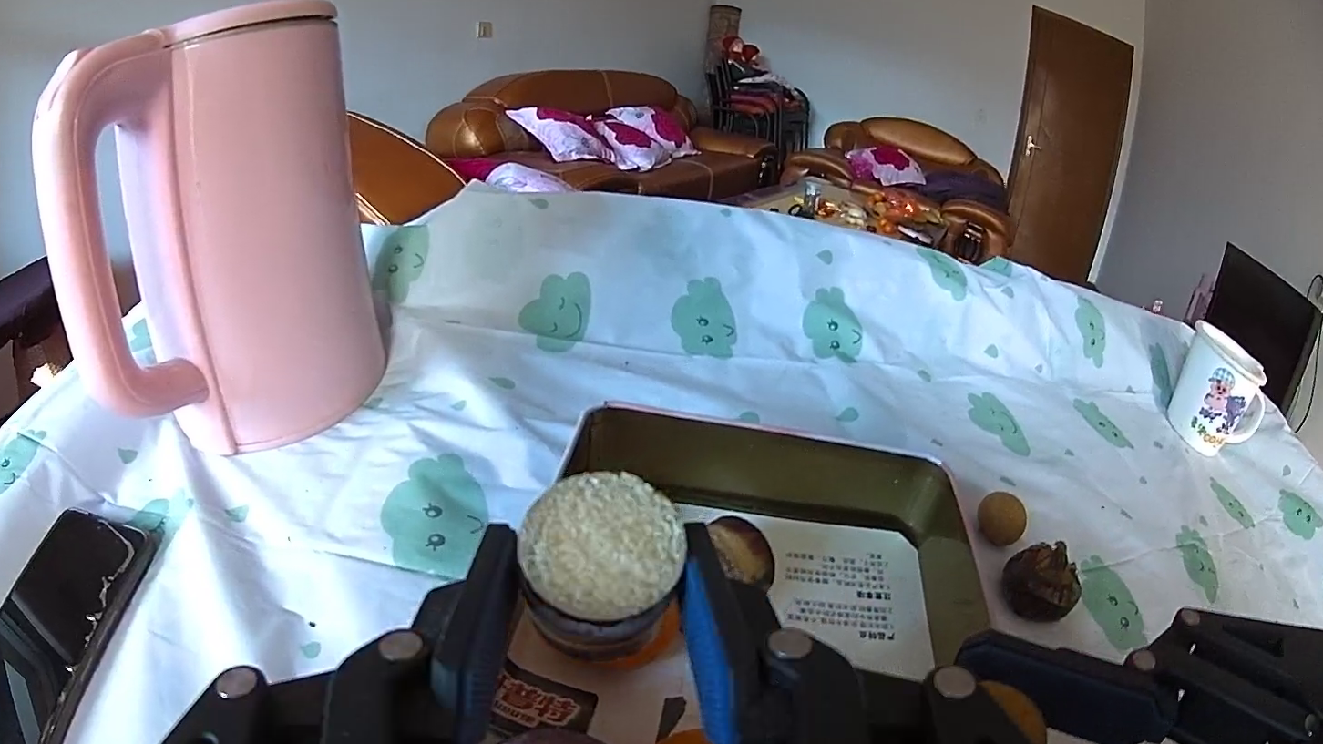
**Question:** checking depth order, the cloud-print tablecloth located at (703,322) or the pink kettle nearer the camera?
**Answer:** The pink kettle

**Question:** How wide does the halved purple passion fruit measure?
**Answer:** Approximately 3.2 cm

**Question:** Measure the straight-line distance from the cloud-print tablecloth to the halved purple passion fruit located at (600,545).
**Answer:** Approximately 27.7 cm

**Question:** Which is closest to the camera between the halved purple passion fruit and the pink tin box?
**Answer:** The halved purple passion fruit

